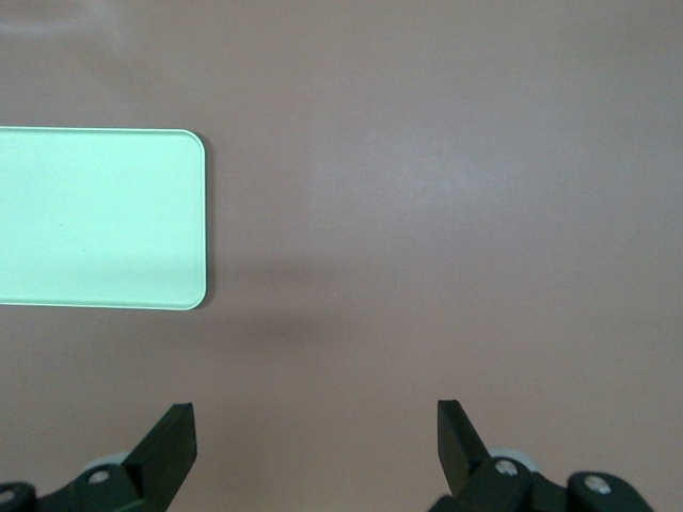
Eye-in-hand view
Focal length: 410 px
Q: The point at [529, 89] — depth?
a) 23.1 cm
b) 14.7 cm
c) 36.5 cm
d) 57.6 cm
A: d) 57.6 cm
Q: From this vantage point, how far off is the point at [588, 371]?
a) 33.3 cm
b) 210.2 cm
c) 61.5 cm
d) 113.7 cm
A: c) 61.5 cm
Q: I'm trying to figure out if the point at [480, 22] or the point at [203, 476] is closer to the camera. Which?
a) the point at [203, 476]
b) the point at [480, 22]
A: b) the point at [480, 22]
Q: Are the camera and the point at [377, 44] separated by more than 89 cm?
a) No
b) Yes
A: a) No
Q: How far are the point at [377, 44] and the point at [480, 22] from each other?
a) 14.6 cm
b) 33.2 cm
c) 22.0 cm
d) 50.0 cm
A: a) 14.6 cm
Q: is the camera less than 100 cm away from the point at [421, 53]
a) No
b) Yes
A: b) Yes
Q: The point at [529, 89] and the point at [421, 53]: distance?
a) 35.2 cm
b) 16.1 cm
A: b) 16.1 cm
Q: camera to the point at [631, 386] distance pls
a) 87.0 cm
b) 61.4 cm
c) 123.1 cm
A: b) 61.4 cm
